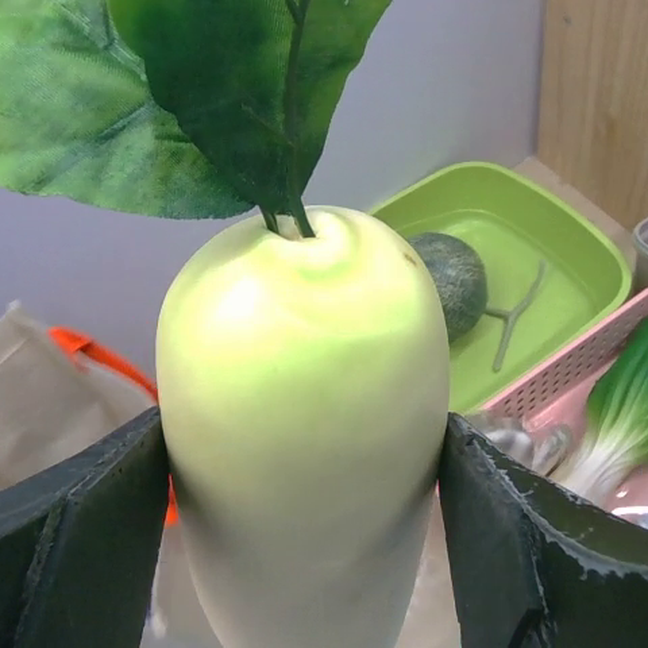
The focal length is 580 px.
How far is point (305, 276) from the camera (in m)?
0.101
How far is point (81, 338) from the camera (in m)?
0.457
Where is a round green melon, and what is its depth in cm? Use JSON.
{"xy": [454, 263], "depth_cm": 57.7}
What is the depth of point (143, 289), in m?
0.596
